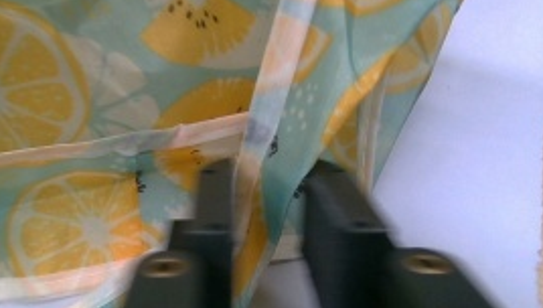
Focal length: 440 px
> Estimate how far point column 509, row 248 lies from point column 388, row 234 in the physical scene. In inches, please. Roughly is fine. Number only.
3
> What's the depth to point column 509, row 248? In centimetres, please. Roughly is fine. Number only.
14
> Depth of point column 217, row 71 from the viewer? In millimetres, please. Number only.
129
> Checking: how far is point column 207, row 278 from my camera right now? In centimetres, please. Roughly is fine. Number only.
7
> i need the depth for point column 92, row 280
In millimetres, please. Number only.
102
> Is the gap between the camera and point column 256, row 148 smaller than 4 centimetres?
nope
